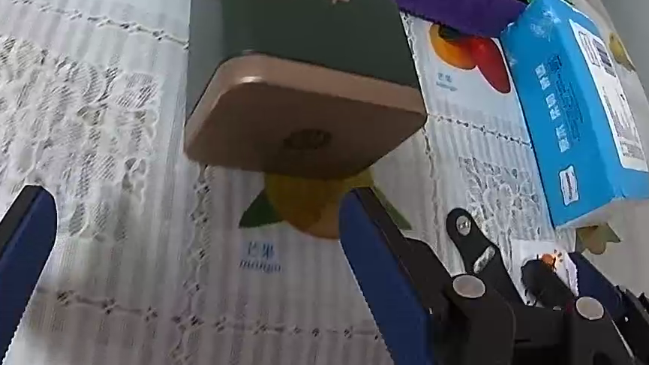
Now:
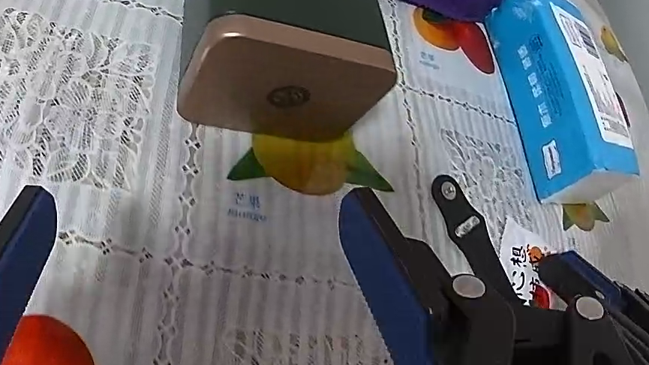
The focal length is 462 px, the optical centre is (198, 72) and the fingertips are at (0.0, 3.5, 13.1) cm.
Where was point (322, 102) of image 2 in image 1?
[344, 144]
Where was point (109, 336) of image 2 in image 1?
out of view
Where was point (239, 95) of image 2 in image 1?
[254, 138]
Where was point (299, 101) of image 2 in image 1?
[319, 143]
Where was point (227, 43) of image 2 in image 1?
[245, 88]
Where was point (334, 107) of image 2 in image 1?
[356, 148]
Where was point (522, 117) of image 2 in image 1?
[538, 139]
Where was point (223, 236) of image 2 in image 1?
[234, 290]
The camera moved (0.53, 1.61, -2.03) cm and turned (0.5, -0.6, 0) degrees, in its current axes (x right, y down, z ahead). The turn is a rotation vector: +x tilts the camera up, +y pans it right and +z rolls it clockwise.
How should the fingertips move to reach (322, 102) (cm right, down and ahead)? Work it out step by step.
In image 1: (344, 144)
Lens distortion: small
Without the rotation = (344, 144) rotated by (-0.5, 0.6, 0) degrees = (350, 148)
Parallax in y = 148 - 102 = 46 px
Pixels from centre = 148 - 72 = 76 px
Depth = (focal length * move down - pixels from centre * move ahead) / parallax = (462 * 1.61 - 76 * (-2.03)) / 46 = (743.82 - (-154.28)) / 46 = 898.1 / 46 = 19.5 cm
Right of the camera: about 5.4 cm
Down from the camera: about 1.3 cm
From the fingertips = (right, down, depth) - fingertips = (5.4, 1.3, 19.5) - (0.0, 3.5, 13.1) = (5.4, -2.2, 6.4) cm
Would closing now pinch that exact spot? no
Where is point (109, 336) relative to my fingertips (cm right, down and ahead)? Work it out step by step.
In image 1: out of view, so can't triangulate
Depth by eye: about 14.4 cm
Right of the camera: about -3.2 cm
Down from the camera: about 9.5 cm
From the fingertips = (right, down, depth) - fingertips = (-3.2, 9.5, 14.4) - (0.0, 3.5, 13.1) = (-3.2, 6.0, 1.3) cm
Would closing now pinch that exact spot? no
